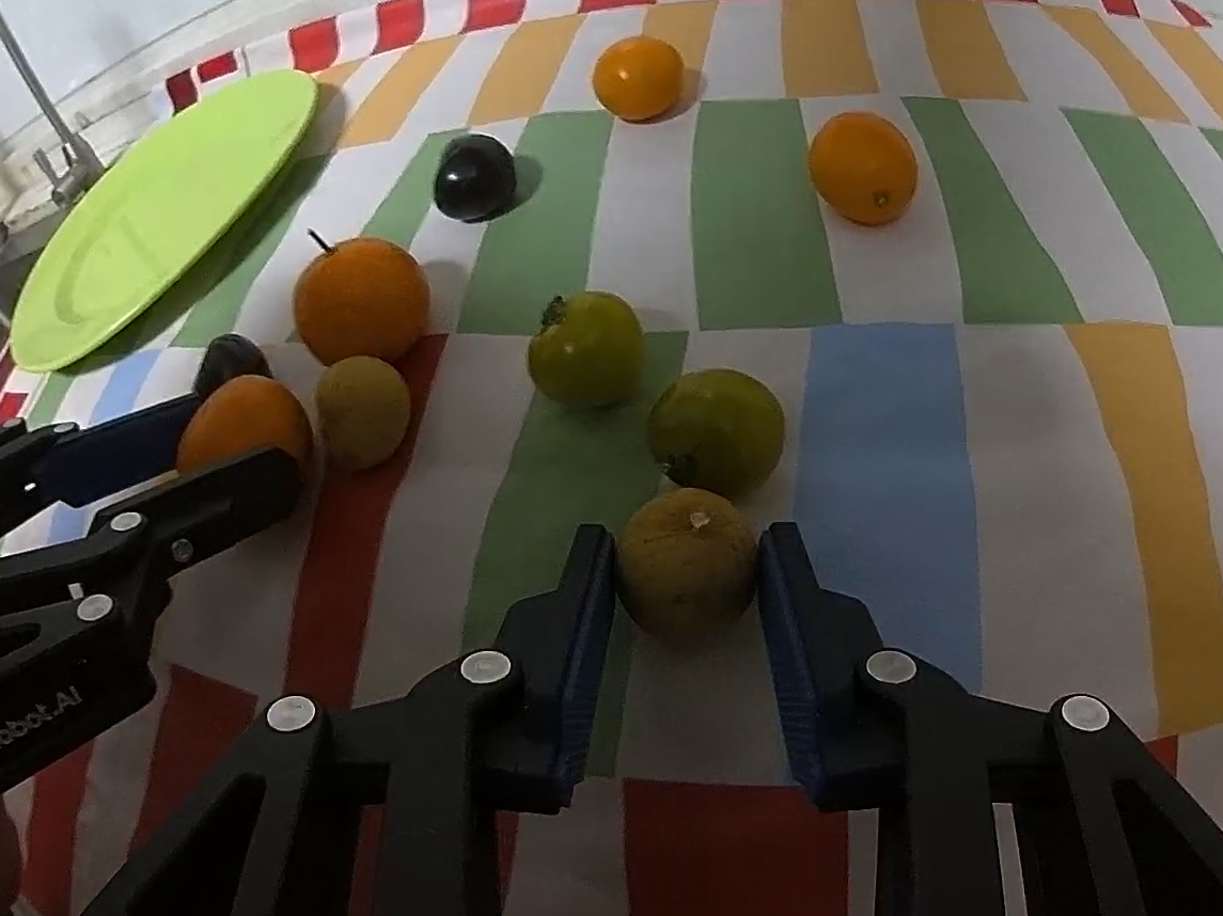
**Question:** Sweeping the green tomato @ column 590, row 347 farther from the large orange @ column 863, row 169: fingers go on which side of the green tomato @ column 590, row 347, left or right, in the camera view?
**Answer:** right

**Question:** Which side edge of the image does the large orange @ column 863, row 169 manage to be nearer to than the green tomato @ column 590, row 347, left or right?
**Answer:** right

